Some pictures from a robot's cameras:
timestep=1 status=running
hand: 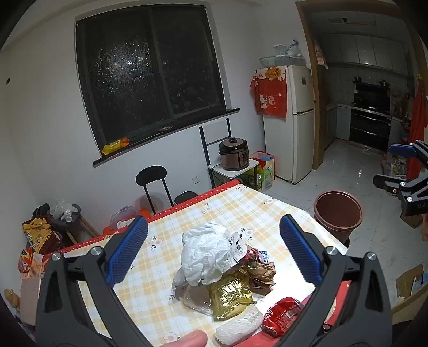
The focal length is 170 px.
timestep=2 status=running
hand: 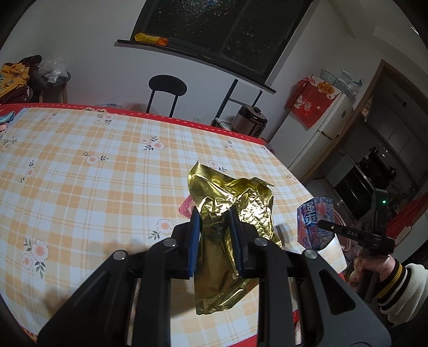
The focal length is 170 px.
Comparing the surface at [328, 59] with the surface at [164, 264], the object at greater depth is the surface at [328, 59].
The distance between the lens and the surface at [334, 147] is 6 ft.
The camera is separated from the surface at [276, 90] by 5 ft.
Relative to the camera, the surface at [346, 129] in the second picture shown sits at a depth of 5 ft.
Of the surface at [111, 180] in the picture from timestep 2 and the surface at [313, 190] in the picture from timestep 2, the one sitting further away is the surface at [313, 190] in the picture from timestep 2.
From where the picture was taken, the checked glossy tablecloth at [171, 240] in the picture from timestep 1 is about 2 ft away.
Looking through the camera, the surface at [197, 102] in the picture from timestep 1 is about 5 ft away.
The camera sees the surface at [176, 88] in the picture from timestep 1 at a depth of 5 ft.
